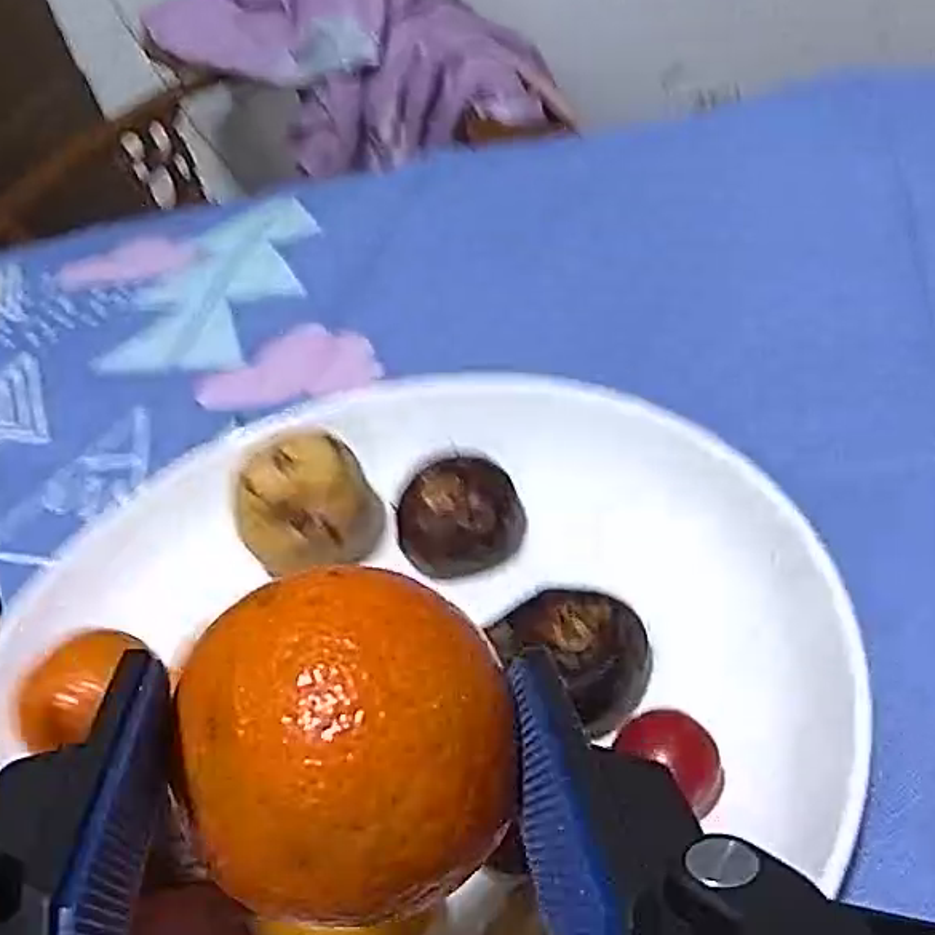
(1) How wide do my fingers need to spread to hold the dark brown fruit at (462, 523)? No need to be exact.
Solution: Approx. 4 centimetres
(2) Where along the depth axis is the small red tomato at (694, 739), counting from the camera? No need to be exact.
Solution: Approx. 21 centimetres
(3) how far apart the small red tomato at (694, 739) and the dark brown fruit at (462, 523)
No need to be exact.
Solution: Approx. 10 centimetres
